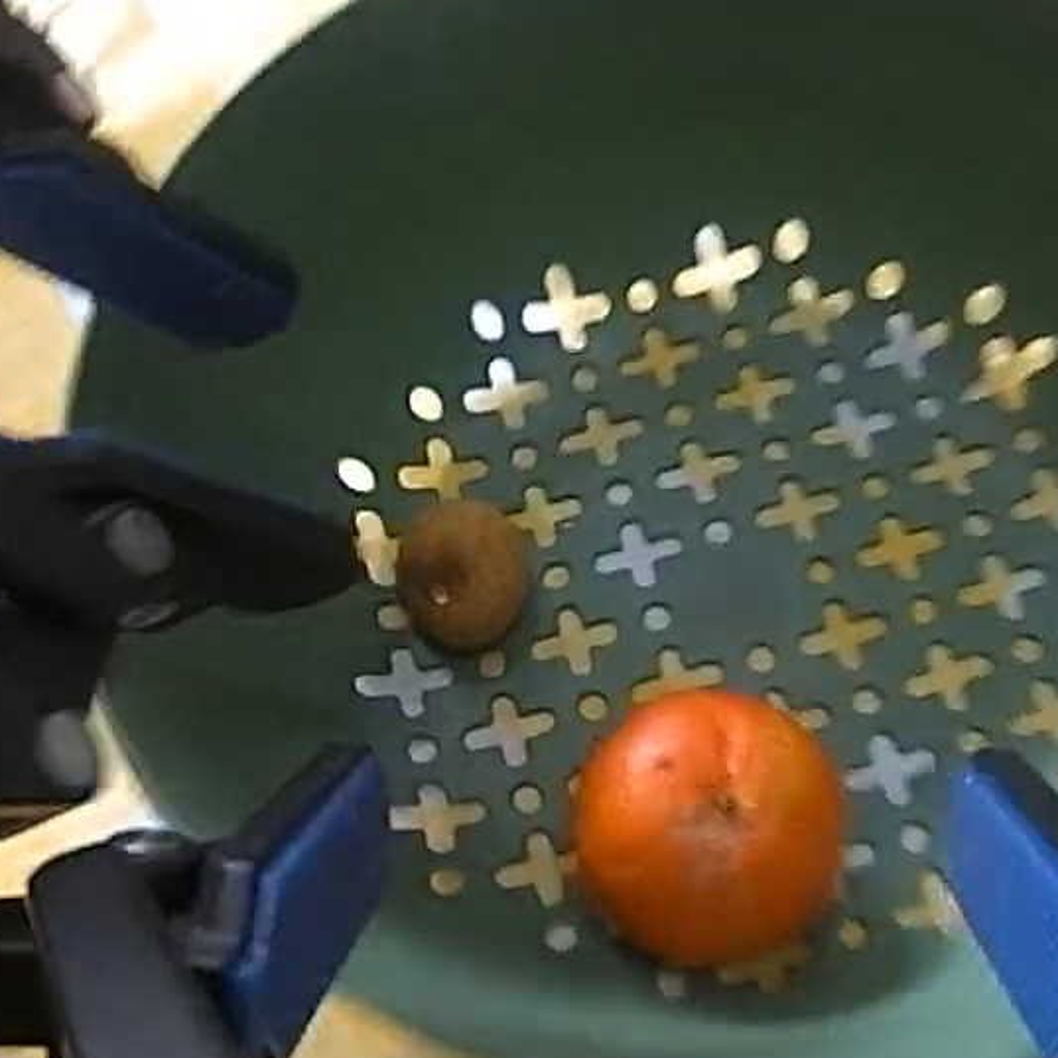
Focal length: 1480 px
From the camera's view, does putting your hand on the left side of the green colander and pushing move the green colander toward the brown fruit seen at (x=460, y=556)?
no
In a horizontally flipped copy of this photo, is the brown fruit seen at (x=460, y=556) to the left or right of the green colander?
right
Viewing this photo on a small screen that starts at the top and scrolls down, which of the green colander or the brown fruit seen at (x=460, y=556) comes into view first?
the green colander
